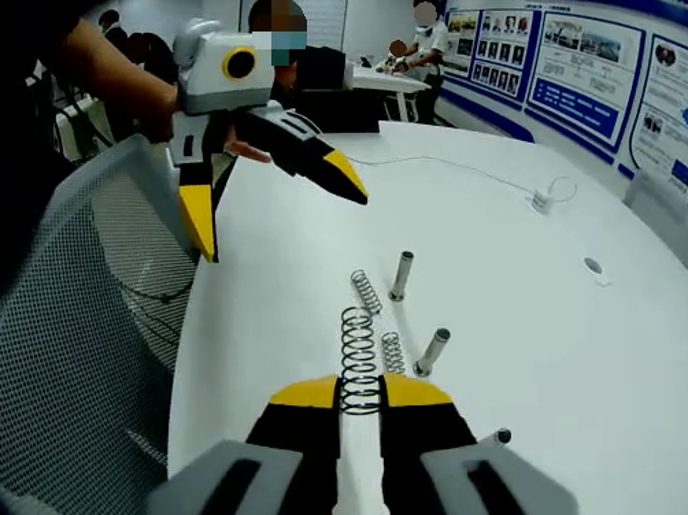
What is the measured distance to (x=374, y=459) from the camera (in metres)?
0.175

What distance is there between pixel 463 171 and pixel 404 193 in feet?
0.685

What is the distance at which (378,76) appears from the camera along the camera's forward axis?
6.783 ft

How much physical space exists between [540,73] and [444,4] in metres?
2.584

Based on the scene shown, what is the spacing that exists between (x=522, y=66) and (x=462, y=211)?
9.674ft

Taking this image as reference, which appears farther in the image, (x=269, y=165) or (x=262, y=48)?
(x=269, y=165)

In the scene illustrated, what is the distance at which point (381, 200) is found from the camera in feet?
1.468

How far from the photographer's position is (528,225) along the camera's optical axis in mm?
433

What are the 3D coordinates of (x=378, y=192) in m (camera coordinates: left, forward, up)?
(-0.058, 0.468, 0.108)

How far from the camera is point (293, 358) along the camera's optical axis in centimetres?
23.8

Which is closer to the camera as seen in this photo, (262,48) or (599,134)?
(262,48)

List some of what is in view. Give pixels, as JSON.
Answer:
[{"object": "held spring", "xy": [358, 359]}]

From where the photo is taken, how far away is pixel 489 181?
0.557 metres

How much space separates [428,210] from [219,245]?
312mm

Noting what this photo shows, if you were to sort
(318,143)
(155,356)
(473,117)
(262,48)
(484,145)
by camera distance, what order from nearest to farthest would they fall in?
1. (262,48)
2. (318,143)
3. (155,356)
4. (484,145)
5. (473,117)

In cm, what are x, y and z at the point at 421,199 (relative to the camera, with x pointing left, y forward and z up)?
(-12.9, 46.3, 9.7)

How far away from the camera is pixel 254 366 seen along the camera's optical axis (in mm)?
227

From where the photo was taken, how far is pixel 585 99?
145.1 cm
